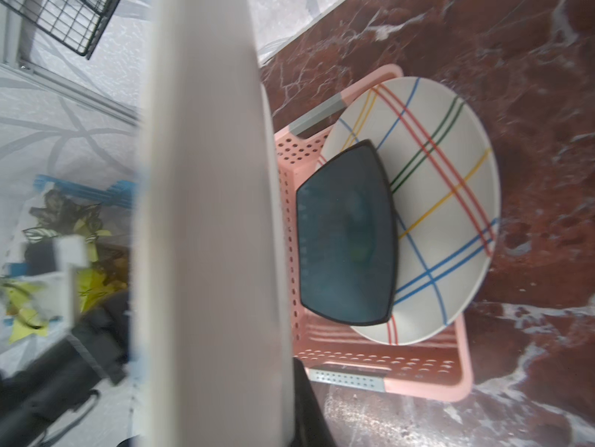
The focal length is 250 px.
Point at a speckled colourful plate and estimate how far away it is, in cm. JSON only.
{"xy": [432, 145], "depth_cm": 20.7}
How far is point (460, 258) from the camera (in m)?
0.180
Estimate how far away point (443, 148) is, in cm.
19.9
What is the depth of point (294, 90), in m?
0.470
